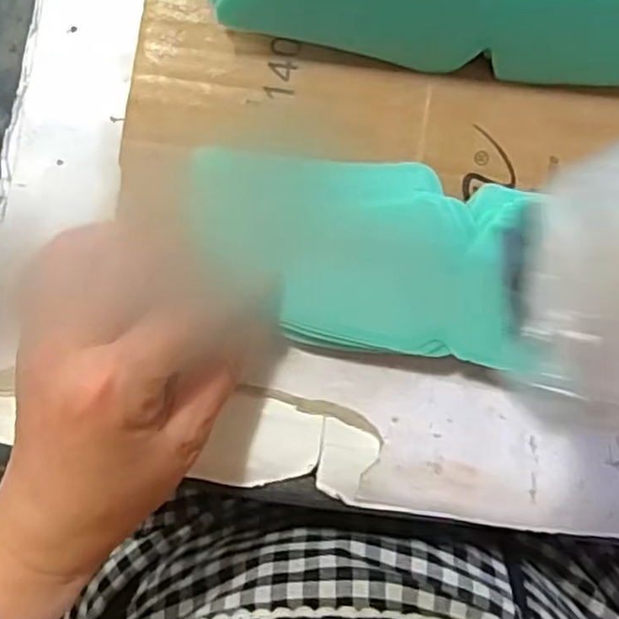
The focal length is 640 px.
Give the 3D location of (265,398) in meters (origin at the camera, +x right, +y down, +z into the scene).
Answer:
(-0.022, 0.038, 0.312)

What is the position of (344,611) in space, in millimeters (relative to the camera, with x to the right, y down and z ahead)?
(15, 139, 338)

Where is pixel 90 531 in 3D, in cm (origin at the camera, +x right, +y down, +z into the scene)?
(-8.6, 8.2, 26.2)

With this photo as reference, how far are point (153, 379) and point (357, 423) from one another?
109 mm

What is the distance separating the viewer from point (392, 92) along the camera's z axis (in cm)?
29.3

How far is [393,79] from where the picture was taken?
0.959 ft

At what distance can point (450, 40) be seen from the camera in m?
0.28

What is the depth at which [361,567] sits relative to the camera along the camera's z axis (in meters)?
0.35

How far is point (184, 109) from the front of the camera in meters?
0.29

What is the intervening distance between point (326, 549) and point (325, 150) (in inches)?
8.25

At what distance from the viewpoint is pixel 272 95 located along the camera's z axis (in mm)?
291

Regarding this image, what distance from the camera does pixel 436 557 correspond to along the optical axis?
14.83 inches

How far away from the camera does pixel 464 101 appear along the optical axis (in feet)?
0.97

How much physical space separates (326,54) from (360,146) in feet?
0.15

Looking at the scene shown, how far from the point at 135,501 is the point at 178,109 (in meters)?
0.17

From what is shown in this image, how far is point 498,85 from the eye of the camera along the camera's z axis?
11.52 inches
